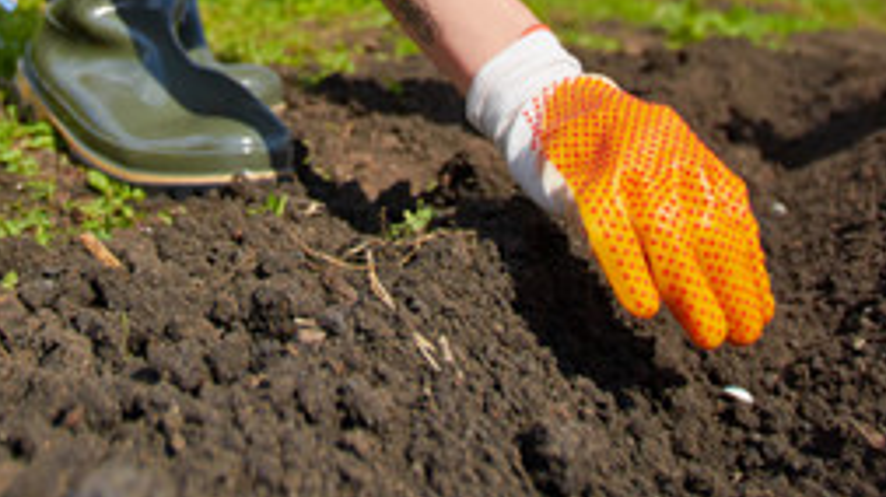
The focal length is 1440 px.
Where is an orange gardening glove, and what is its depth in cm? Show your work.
Position in the image: (632, 190)
Edge pixels: (499, 57), (765, 323)
Size in pixels = sqrt((765 - 499)**2 + (323 - 57)**2) = 376 px
True size ~ 18.8 cm
Depth = focal length * true size / size in pixels = 1440 * 18.8 / 376 = 72.0 cm
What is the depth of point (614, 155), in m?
0.728
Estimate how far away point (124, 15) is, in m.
1.093
